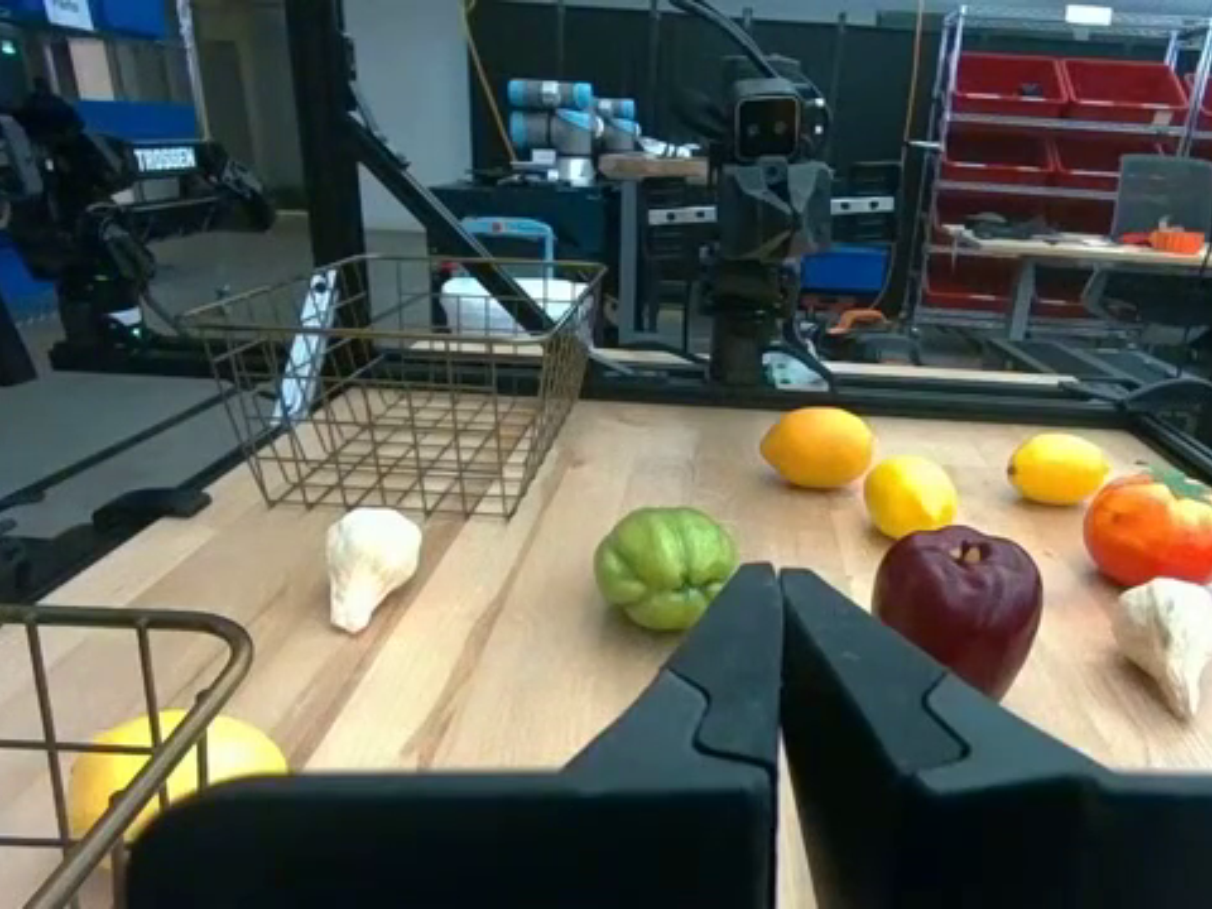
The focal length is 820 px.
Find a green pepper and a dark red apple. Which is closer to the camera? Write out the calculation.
Green pepper: at (667, 556), depth ≈ 38.7 cm
Dark red apple: at (960, 579), depth ≈ 33.1 cm
Compare the depths: 33.1 < 38.7
Closer: dark red apple
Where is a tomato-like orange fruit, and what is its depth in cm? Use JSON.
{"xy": [1162, 526], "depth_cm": 45.1}
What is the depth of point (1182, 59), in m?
3.69
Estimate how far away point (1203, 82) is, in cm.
359.3
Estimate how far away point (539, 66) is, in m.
3.67
